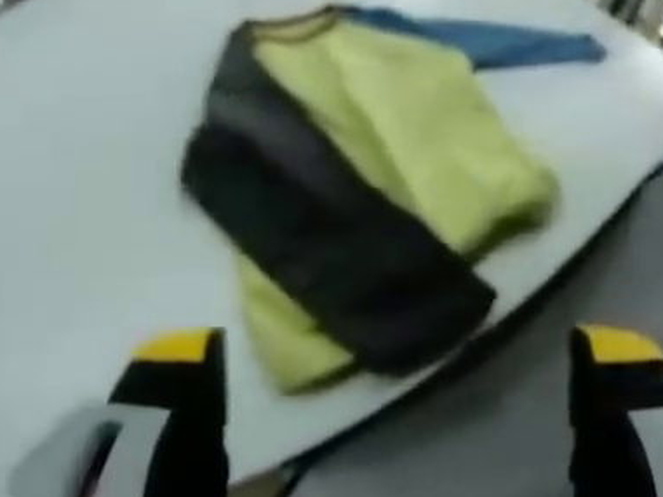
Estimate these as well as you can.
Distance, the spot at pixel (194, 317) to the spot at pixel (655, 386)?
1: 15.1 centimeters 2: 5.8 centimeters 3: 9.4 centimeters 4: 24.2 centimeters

4: 24.2 centimeters

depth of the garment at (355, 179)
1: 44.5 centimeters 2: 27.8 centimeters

2: 27.8 centimeters

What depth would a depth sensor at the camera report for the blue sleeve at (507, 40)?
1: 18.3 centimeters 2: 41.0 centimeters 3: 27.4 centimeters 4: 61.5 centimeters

2: 41.0 centimeters

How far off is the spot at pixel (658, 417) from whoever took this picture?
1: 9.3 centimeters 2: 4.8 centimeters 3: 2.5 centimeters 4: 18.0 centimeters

2: 4.8 centimeters

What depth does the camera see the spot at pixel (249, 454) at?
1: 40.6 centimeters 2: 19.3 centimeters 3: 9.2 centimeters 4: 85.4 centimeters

2: 19.3 centimeters

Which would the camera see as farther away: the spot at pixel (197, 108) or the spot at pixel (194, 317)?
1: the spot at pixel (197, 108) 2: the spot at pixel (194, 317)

1: the spot at pixel (197, 108)

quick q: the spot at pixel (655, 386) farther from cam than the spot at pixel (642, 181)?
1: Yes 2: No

2: No

